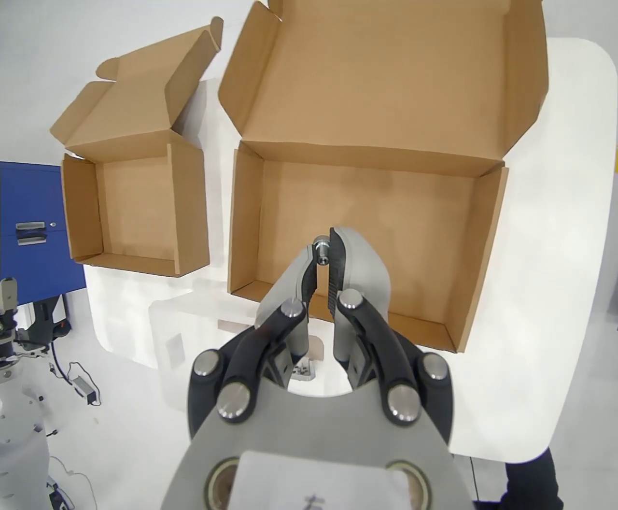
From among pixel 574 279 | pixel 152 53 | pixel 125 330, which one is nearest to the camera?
pixel 574 279

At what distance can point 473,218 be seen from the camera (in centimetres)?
28.4

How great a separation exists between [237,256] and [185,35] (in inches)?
17.31

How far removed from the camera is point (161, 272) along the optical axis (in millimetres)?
381

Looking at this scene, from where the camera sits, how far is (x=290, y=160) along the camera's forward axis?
0.337 meters

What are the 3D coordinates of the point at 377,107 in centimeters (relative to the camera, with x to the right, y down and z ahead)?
(6.6, -15.3, 25.6)

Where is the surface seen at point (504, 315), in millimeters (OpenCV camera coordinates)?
(246, 93, 301)

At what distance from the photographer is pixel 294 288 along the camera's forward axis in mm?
100

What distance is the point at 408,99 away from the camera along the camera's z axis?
0.249m

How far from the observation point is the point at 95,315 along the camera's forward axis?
21.85 inches

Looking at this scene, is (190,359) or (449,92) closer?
(449,92)

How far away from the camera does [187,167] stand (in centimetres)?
36.1

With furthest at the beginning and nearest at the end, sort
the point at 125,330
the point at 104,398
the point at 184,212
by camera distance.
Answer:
the point at 104,398, the point at 125,330, the point at 184,212

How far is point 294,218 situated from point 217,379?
30.2cm

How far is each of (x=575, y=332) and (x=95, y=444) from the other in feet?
12.130

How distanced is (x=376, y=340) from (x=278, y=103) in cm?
30.8

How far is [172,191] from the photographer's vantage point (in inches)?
13.45

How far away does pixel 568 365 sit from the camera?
28.7 centimetres

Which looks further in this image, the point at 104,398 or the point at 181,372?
the point at 104,398

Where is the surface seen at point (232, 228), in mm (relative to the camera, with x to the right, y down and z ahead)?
(-119, -23, 320)

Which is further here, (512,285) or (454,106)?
(512,285)

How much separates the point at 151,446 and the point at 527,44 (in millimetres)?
2955

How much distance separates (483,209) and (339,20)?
289 millimetres
